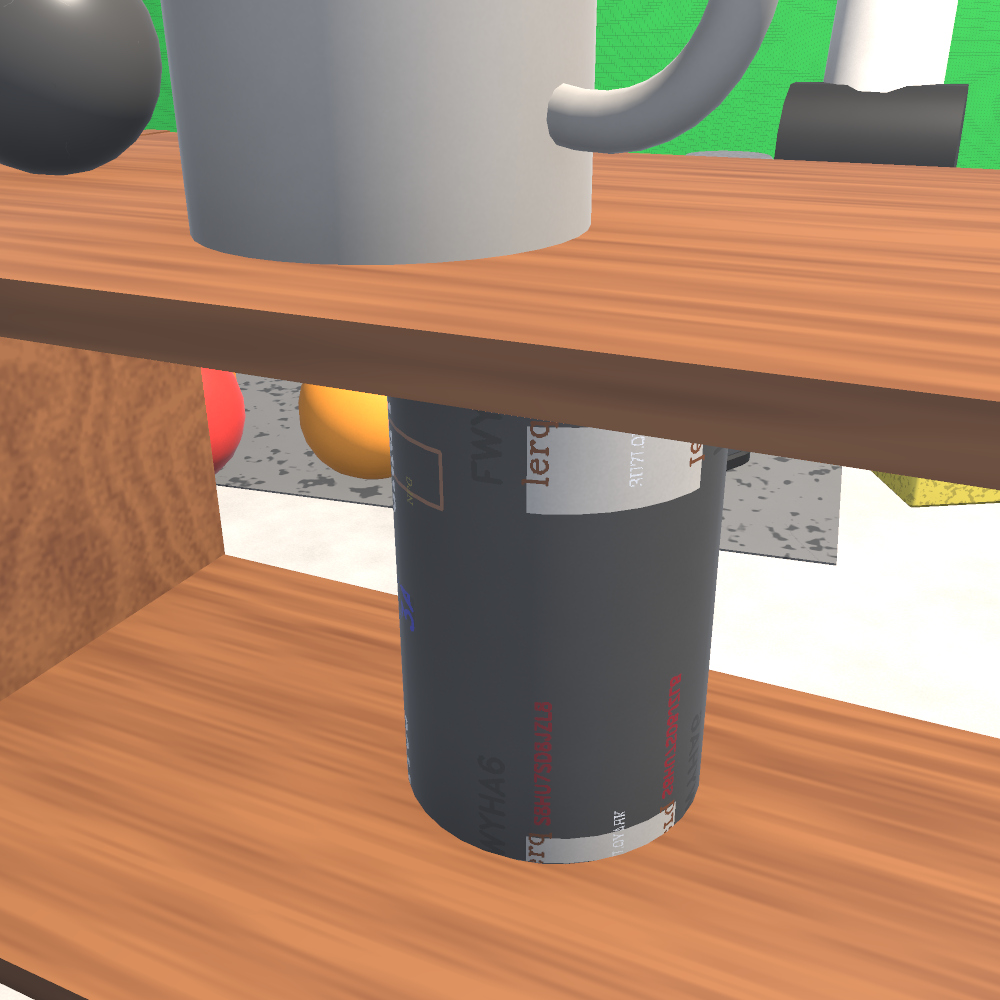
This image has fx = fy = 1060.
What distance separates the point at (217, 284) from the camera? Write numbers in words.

sixteen centimetres

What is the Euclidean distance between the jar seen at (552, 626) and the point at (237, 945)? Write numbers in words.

eleven centimetres

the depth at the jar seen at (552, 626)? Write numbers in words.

twenty-four centimetres

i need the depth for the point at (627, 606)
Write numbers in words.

twenty-four centimetres

